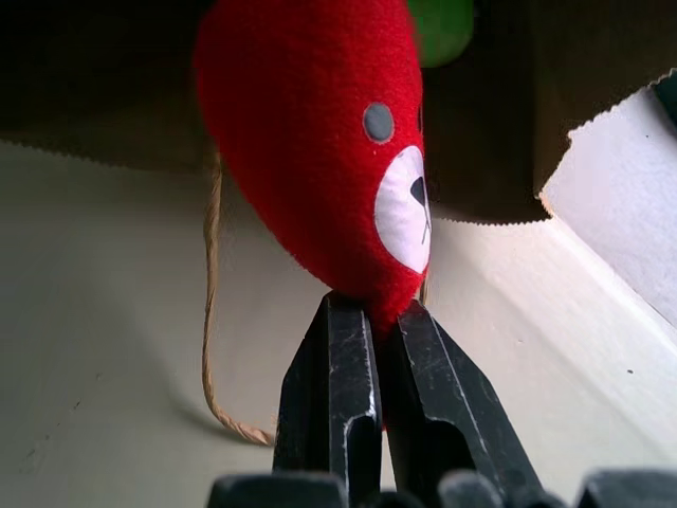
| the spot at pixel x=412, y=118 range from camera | 77mm. |
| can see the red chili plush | Yes. |
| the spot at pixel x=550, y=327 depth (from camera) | 187mm. |
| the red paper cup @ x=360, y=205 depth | No red paper cup in view. |
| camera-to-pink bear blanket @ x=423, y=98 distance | Pink bear blanket not found. |
